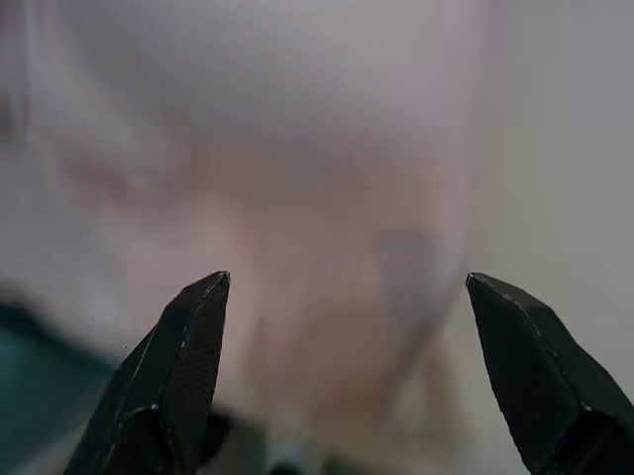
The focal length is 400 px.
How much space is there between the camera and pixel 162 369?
0.072 meters

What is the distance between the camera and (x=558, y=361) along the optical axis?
0.073 metres

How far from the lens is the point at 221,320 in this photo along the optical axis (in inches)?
4.02

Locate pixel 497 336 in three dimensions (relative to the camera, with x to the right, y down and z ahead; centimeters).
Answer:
(4.3, 2.5, 9.5)

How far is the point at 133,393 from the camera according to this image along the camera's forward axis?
6.8cm

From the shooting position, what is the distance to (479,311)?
105 mm

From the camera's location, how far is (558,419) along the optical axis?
71mm

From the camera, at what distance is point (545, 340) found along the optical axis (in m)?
0.077

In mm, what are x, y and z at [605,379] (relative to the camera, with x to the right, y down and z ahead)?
(50, 26, 69)

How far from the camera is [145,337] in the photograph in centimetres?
7.8

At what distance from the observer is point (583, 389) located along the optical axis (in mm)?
68

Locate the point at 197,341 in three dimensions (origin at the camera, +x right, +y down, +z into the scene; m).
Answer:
(-0.025, 0.023, 0.084)
